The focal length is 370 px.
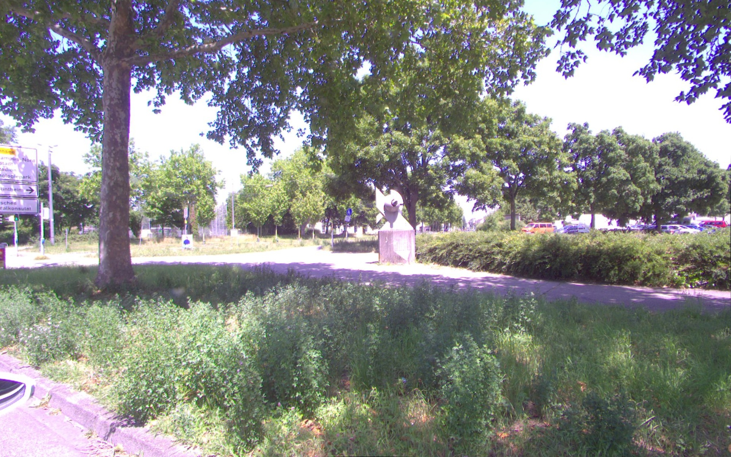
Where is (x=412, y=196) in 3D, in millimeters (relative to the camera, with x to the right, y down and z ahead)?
(3335, -2681, 26513)

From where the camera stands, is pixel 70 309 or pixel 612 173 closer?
pixel 70 309

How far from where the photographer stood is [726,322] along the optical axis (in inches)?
205

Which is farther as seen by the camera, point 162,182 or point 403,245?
point 162,182

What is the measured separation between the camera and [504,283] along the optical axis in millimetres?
10122

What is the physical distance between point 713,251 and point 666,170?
1205 inches

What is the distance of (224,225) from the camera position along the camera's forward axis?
74.8m

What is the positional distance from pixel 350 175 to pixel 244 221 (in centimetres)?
5285

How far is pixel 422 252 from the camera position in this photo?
16523 millimetres

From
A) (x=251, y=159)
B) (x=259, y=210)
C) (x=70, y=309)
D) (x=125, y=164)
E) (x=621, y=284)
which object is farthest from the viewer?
(x=259, y=210)

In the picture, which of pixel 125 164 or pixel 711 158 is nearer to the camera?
pixel 125 164

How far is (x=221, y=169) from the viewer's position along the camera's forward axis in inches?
2317

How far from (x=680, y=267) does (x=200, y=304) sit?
36.2ft

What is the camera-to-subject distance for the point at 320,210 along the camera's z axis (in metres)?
44.7

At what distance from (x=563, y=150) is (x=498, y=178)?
1141 cm

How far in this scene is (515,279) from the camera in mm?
10799

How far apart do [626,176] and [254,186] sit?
51.4 meters

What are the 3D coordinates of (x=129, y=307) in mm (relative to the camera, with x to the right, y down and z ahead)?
(-4033, 1186, 6372)

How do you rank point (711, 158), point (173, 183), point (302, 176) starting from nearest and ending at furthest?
point (711, 158), point (173, 183), point (302, 176)

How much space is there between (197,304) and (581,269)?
31.0 feet

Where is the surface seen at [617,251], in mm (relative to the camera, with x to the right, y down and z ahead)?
(6476, 405, 9628)

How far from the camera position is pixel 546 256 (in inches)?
416

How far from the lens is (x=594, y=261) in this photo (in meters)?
9.86
